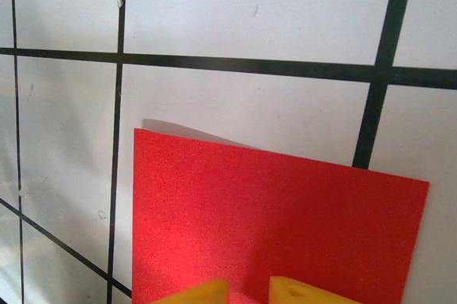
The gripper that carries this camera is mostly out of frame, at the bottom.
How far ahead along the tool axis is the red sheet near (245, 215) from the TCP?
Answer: 0.5 in.
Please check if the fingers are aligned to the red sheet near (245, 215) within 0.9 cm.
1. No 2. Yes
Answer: 1
